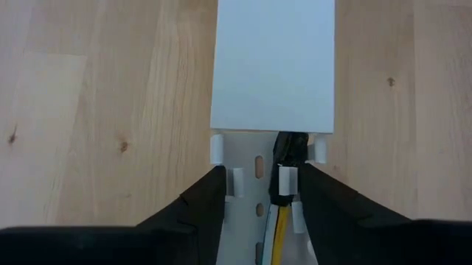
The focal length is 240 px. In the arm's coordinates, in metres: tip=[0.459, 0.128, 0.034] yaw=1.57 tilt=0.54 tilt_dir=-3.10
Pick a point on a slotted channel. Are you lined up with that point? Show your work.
Slotted channel: pixel (257, 165)
Spot straight below the gripper: (259, 176)
Offset right in the image ~ -0.001 m
Offset up in the image ~ 0.005 m
Image right, in the arm's axes = (cos(yaw), sin(yaw)) = (cos(1.57), sin(1.57)) = (0.001, 1.000)
Image up, in the arm's axes = (-sin(yaw), cos(yaw)) = (-1.000, 0.001)
Move = offset right * image right + offset up * image up = -0.001 * (0.001, 1.000) + 0.005 * (-1.000, 0.001) = (-0.005, -0.001) m
Goal = tip + move = (0.459, 0.128) + (-0.005, -0.001) = (0.454, 0.127) m
Length of the move = sqrt((-0.005)**2 + (-0.001)**2) = 0.005 m
Lined up (within 0.02 m)? 0.005 < 0.02, so yes
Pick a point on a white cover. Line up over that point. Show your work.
White cover: pixel (273, 66)
Spot straight below the gripper: (259, 176)
Offset right in the image ~ 0.005 m
Offset up in the image ~ 0.044 m
Image right, in the arm's axes = (cos(yaw), sin(yaw)) = (cos(1.57), sin(1.57)) = (0.001, 1.000)
Image up, in the arm's axes = (-sin(yaw), cos(yaw)) = (-1.000, 0.001)
Move = offset right * image right + offset up * image up = 0.005 * (0.001, 1.000) + 0.044 * (-1.000, 0.001) = (-0.044, 0.005) m
Goal = tip + move = (0.459, 0.128) + (-0.044, 0.005) = (0.415, 0.133) m
Length of the move = sqrt((-0.044)**2 + 0.005**2) = 0.044 m
Lined up to begin with (within 0.02 m)? 0.044 >= 0.02, so no
